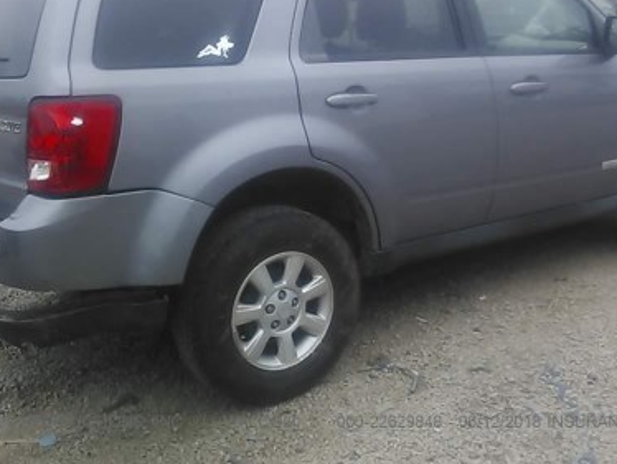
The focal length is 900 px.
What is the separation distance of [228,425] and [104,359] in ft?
2.80

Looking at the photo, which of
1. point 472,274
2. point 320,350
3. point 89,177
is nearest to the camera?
point 89,177

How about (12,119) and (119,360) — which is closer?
(12,119)

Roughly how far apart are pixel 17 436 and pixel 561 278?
2.83m

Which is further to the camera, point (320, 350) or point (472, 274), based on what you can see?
point (472, 274)

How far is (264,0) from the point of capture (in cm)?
337

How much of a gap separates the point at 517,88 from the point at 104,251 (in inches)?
80.2

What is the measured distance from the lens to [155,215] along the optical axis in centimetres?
306

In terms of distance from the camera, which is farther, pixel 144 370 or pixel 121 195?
pixel 144 370

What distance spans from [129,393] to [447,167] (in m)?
1.63

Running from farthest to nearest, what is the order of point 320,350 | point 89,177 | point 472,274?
point 472,274 → point 320,350 → point 89,177

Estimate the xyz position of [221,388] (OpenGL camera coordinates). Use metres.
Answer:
(-0.32, -0.58, -3.37)

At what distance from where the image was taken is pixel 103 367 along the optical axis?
3.94 m

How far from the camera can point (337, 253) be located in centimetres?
356

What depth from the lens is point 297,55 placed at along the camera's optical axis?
3407 millimetres

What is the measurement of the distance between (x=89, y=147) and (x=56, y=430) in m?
1.18

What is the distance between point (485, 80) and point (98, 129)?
5.92ft

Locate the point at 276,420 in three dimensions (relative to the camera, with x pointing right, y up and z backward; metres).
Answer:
(-0.12, -0.72, -3.45)

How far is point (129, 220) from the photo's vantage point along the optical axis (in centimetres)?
303

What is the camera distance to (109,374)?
388cm

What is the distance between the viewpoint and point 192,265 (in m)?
3.23

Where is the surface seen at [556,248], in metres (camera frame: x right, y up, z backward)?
(1.44, -0.10, -5.21)

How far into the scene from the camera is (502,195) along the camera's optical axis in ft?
13.5
